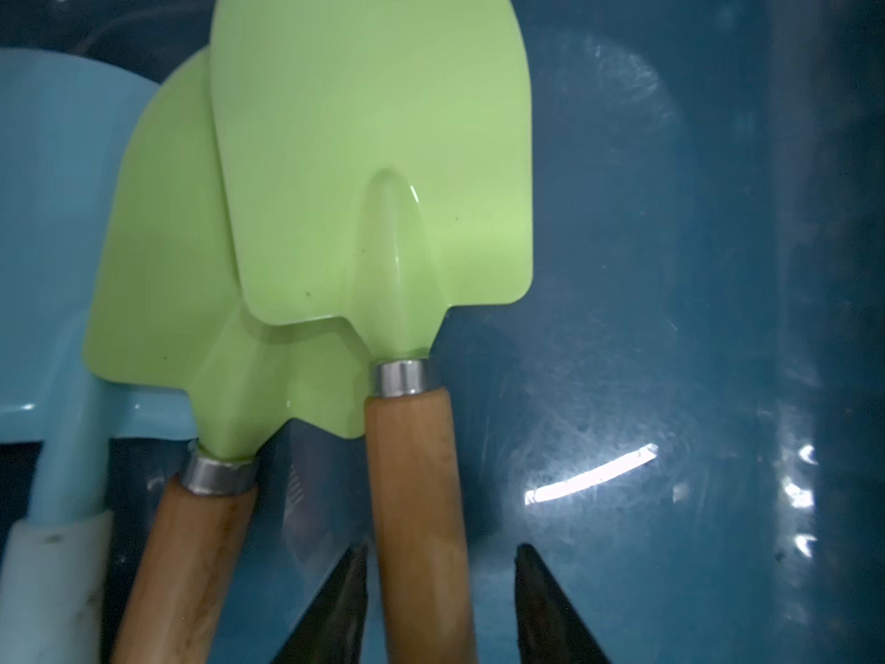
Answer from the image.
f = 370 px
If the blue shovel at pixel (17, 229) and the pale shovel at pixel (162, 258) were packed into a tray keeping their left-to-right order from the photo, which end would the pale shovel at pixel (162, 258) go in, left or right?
Right
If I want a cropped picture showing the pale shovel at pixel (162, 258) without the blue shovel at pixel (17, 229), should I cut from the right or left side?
Left
